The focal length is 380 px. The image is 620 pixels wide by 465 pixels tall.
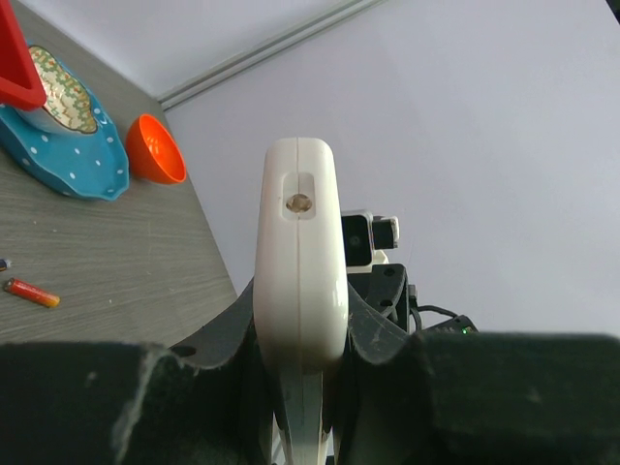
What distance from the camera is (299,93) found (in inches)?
32.17

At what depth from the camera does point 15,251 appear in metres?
0.320

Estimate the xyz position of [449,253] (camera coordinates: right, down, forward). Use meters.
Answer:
(0.274, 0.037, 0.748)

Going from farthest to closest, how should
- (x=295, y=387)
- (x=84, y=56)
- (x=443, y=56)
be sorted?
1. (x=443, y=56)
2. (x=84, y=56)
3. (x=295, y=387)

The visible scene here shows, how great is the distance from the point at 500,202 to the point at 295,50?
534 mm

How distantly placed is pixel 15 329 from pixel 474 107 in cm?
80.0

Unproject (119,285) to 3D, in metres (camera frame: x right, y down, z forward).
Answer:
(-0.218, 0.058, 0.431)

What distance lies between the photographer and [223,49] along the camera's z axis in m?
0.793

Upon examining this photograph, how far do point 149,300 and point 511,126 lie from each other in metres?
0.723

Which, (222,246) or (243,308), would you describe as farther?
(222,246)

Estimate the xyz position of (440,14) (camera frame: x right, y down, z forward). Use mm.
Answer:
(270, -460, 784)

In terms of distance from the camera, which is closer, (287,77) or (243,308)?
(243,308)

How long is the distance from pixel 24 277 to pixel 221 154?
55.9cm

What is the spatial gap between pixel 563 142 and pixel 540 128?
0.051 m

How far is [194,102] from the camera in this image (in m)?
0.852

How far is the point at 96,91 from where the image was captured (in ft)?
1.868

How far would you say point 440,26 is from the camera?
0.783 meters

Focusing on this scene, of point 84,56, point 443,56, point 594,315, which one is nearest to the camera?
point 84,56

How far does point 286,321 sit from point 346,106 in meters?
0.786

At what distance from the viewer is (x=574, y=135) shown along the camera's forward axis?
72.8 cm

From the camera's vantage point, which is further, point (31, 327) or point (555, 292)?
point (555, 292)

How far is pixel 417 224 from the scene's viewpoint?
0.761 m

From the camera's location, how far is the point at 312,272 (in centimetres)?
7.5
